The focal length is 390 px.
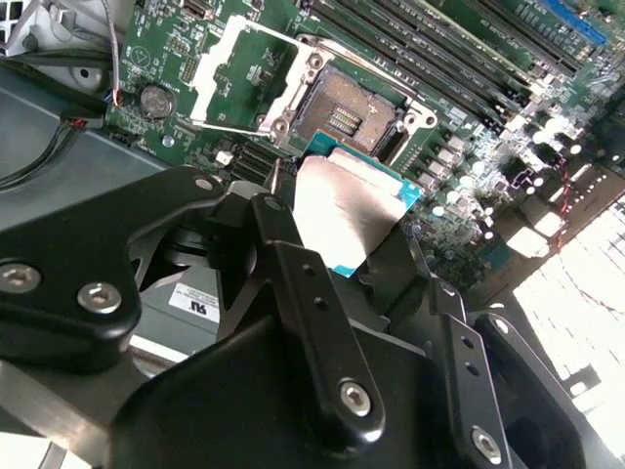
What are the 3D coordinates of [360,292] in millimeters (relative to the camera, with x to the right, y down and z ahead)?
(37, 46, 293)

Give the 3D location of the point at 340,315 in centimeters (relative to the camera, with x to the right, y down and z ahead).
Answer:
(0.6, 1.7, 7.9)

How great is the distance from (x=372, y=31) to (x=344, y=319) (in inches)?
7.81

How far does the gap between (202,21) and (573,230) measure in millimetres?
269

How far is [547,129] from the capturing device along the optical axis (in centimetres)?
24.4

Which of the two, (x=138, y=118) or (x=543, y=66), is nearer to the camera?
(x=543, y=66)

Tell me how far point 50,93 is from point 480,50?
0.936 ft

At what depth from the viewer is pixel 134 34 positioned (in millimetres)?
234

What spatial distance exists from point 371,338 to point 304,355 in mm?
26

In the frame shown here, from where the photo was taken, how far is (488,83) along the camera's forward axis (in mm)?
233

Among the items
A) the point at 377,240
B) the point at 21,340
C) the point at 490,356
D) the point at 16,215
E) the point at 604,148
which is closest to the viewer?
the point at 21,340

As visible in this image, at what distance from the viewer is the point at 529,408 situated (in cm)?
9.5

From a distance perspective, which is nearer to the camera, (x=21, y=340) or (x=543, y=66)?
(x=21, y=340)

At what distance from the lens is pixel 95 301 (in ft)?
0.201

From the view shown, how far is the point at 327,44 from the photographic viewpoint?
22.7 centimetres

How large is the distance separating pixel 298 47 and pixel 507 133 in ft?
0.443

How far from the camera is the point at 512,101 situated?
0.760 ft

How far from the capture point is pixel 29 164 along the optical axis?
0.216 meters

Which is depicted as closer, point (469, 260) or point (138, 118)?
point (138, 118)

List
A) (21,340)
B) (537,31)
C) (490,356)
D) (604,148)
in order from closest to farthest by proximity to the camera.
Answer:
1. (21,340)
2. (490,356)
3. (537,31)
4. (604,148)

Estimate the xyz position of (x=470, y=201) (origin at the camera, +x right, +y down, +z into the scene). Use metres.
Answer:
(0.116, -0.022, 0.281)

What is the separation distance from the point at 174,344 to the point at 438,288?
116 mm

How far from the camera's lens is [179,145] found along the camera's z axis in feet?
0.890
